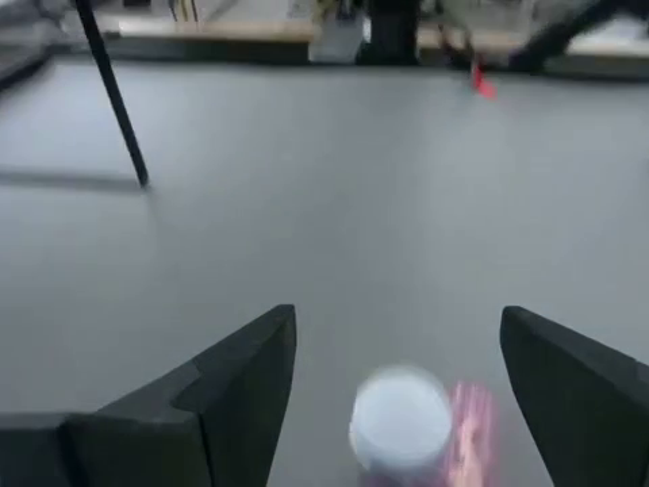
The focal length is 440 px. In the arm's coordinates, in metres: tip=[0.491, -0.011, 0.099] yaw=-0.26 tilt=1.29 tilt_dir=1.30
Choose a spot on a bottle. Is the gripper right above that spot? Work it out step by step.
Bottle: pixel (400, 420)
Where the gripper would land: (394, 380)
Error right in the picture ≈ 0.001 m
Error up in the picture ≈ -0.012 m
Picture right, in the arm's axes = (cos(yaw), sin(yaw)) = (cos(-0.26), sin(-0.26)) = (0.966, -0.257)
Picture up, in the arm's axes = (-sin(yaw), cos(yaw)) = (0.257, 0.966)
Move = error right × picture right + error up × picture up = 0.001 × (0.966, -0.257) + (-0.012) × (0.257, 0.966) = (-0.002, -0.012) m
New position = tip + move = (0.491, -0.011) + (-0.002, -0.012) = (0.489, -0.023) m
Length of the move = √((-0.002)² + (-0.012)²) = 0.012 m
Lined up (within 0.02 m)? 0.012 < 0.02, so yes
